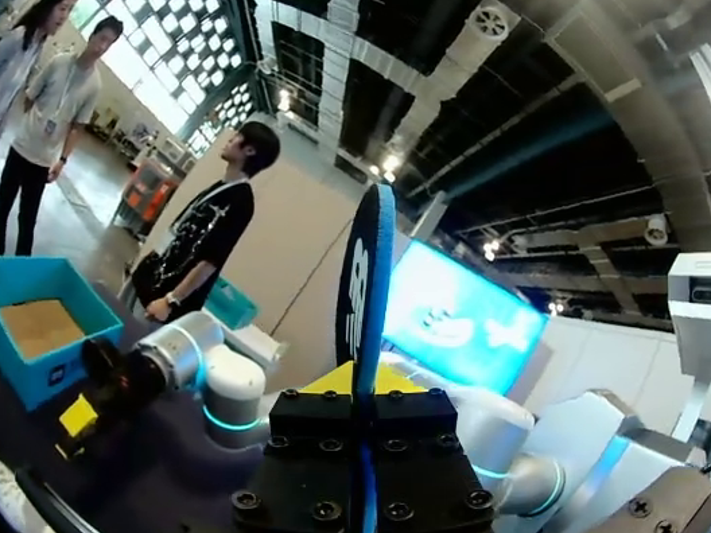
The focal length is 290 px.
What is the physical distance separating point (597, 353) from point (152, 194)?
18.075 ft

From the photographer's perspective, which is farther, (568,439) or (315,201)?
(315,201)

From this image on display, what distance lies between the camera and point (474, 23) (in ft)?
7.601

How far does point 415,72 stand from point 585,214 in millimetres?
3954

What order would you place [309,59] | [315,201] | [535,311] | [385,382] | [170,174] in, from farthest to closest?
[309,59], [170,174], [315,201], [535,311], [385,382]

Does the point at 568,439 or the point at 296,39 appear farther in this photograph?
the point at 296,39

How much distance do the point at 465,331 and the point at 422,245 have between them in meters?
0.604

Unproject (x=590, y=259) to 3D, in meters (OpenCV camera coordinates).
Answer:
(5.152, -0.092, 4.698)

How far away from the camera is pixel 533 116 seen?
3.203m

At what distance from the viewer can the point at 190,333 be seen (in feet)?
1.323

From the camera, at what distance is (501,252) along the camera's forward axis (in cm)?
686.8

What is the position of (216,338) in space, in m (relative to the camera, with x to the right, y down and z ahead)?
(-0.243, 0.127, 0.444)

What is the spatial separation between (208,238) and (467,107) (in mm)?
4519

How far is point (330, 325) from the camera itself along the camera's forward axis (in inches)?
84.34

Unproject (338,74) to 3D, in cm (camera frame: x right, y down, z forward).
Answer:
(-38.0, -383.4, 477.7)

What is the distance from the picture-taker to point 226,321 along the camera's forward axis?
1.609m

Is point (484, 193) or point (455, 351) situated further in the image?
point (484, 193)

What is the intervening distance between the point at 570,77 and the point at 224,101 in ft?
25.683

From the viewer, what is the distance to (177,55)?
4.404m

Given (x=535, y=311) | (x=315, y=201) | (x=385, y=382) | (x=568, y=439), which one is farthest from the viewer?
(x=315, y=201)

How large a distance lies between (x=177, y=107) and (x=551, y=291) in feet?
36.730

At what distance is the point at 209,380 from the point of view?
14.67 inches

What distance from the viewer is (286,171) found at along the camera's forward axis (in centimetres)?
224.8
